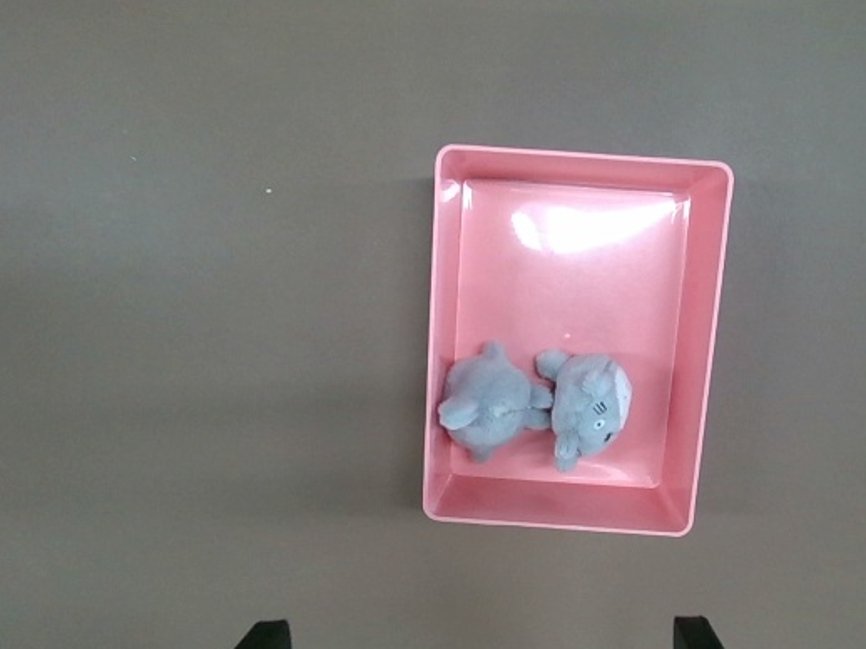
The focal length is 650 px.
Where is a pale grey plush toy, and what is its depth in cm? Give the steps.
Position in the image: (490, 403)
Endpoints: (466, 359), (514, 437)
Size in pixels = sqrt((514 - 466)^2 + (437 - 359)^2) = 92 px
True size ≈ 8.6 cm
Depth = focal length * true size / size in pixels = 650 * 8.6 / 92 = 60.8 cm
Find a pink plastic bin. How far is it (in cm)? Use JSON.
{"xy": [579, 253], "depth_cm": 62.8}
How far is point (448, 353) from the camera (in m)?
0.620
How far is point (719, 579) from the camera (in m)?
0.691
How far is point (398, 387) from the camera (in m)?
0.659
